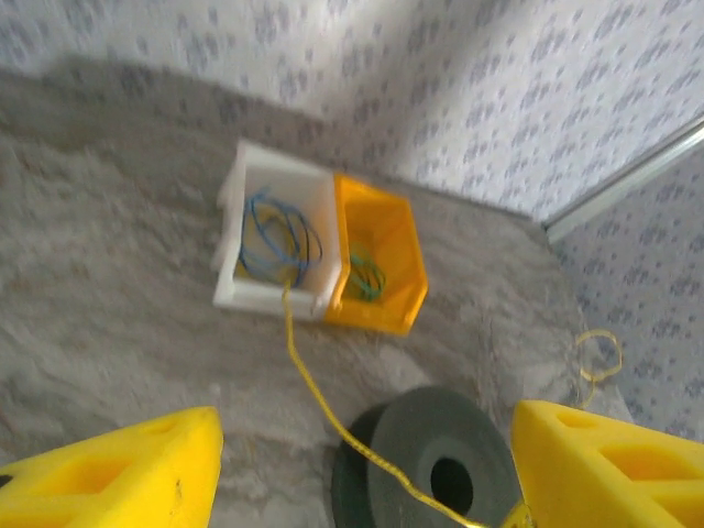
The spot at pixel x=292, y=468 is 0.0 in above the work surface.
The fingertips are 13.1 in off the work surface.
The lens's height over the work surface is 16.3 in.
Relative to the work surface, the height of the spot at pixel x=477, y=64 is 9.0 in.
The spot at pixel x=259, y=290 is 1.8 in above the work surface.
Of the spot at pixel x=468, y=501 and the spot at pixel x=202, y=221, the spot at pixel x=468, y=501 is higher.
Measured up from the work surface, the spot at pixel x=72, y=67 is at 1.0 in.
